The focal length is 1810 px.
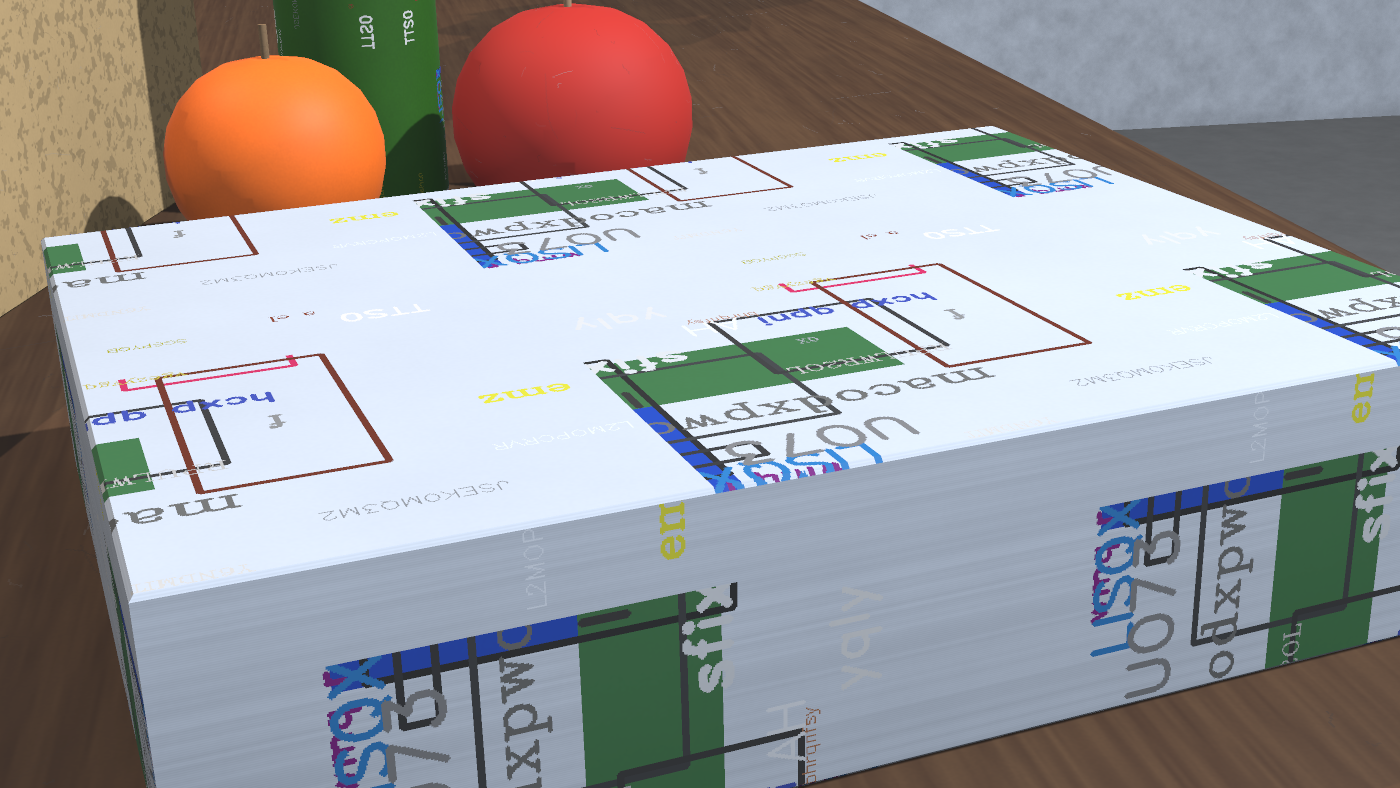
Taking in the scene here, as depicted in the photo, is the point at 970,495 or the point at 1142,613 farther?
the point at 1142,613

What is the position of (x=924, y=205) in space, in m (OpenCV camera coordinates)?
(0.050, -0.042, 0.402)

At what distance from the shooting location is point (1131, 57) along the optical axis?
13.612 ft

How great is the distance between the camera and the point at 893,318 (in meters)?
0.33

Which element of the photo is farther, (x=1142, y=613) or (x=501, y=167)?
(x=501, y=167)

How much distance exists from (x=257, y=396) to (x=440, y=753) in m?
0.07

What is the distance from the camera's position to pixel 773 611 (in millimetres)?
269

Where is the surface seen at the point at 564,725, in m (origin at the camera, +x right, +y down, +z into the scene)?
(-0.020, 0.048, 0.262)

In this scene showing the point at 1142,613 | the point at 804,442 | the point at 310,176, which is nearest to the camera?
the point at 804,442

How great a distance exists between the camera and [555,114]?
1.793 feet

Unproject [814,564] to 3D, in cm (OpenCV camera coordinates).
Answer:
(1.7, 2.5, 27.0)

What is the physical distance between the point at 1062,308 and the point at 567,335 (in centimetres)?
9.0

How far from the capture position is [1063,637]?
29.3 centimetres

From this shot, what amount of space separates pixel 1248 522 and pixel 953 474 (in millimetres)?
59

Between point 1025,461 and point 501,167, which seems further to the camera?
point 501,167

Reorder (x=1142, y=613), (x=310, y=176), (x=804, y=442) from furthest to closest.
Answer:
(x=310, y=176), (x=1142, y=613), (x=804, y=442)

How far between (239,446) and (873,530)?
0.10m

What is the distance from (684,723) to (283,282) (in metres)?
0.14

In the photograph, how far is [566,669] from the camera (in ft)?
0.85

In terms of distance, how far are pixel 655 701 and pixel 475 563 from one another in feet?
0.12

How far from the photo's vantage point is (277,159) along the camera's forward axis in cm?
52.9

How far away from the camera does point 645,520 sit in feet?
0.84

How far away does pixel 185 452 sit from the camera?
27.7 cm
